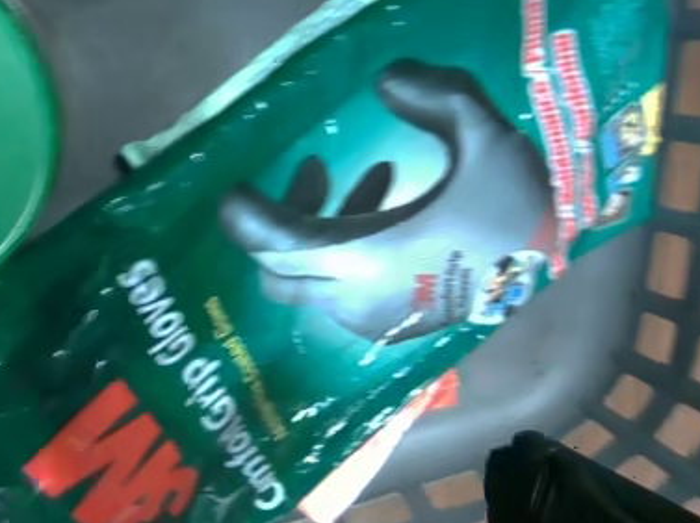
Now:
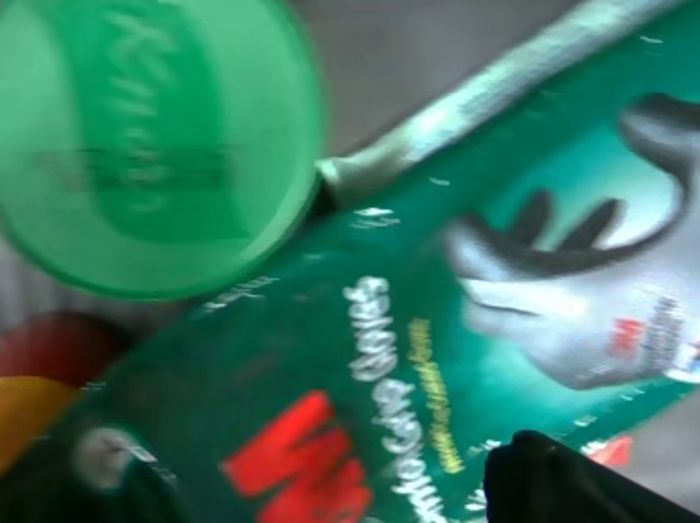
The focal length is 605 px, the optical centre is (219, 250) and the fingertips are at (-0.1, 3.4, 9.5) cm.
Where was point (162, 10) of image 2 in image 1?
out of view
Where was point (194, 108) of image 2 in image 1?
out of view
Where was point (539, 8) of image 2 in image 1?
out of view
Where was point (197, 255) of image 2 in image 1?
out of view
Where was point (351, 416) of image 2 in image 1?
[157, 400]
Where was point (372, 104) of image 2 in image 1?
[171, 85]
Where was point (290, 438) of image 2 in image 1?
[94, 432]
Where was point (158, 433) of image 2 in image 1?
out of view
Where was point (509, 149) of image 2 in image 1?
[267, 119]
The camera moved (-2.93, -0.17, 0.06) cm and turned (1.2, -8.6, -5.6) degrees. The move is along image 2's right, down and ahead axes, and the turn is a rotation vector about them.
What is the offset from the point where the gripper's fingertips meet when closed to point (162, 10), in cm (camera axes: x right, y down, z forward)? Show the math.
Match in image 1: out of view, so can't triangulate
Estimated depth ≈ 10.1 cm
Right of the camera = (x − centre x) × depth ÷ focal length = (162 − 219) × 10.1 ÷ 605 = -1.0 cm
Down from the camera = (y − centre y) × depth ÷ focal length = (10 − 250) × 10.1 ÷ 605 = -4.0 cm
From the fingertips = (right, down, depth) − fingertips = (-1.0, -4.0, 10.1) − (-0.1, 3.4, 9.5) = (-0.9, -7.4, 0.6) cm
Between the fingers? no
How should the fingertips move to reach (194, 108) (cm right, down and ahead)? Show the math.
Match in image 1: out of view, so can't triangulate
Estimated depth ≈ 10.6 cm
Right of the camera = (x − centre x) × depth ÷ focal length = (194 − 219) × 10.6 ÷ 605 = -0.4 cm
Down from the camera = (y − centre y) × depth ÷ focal length = (108 − 250) × 10.6 ÷ 605 = -2.5 cm
From the fingertips = (right, down, depth) − fingertips = (-0.4, -2.5, 10.6) − (-0.1, 3.4, 9.5) = (-0.3, -5.9, 1.1) cm
Between the fingers? no
